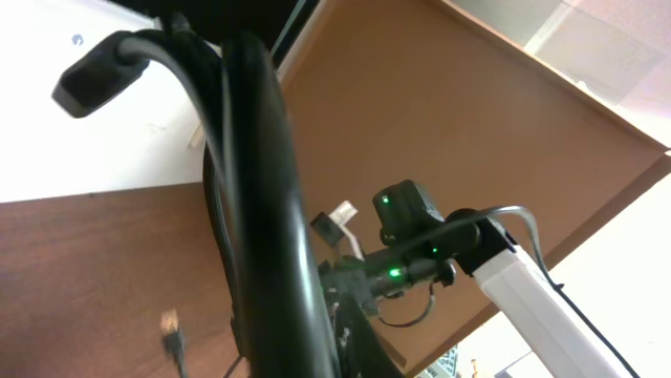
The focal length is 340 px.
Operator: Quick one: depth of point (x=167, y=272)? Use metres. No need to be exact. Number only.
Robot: 0.70
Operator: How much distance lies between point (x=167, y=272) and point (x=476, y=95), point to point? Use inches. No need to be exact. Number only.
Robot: 31
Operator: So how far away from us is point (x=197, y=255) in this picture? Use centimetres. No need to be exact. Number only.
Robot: 80
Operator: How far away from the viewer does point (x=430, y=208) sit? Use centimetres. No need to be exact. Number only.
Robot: 44
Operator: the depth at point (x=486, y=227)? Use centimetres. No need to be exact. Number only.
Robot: 37
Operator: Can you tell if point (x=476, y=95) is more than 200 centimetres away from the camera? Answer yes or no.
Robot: No.
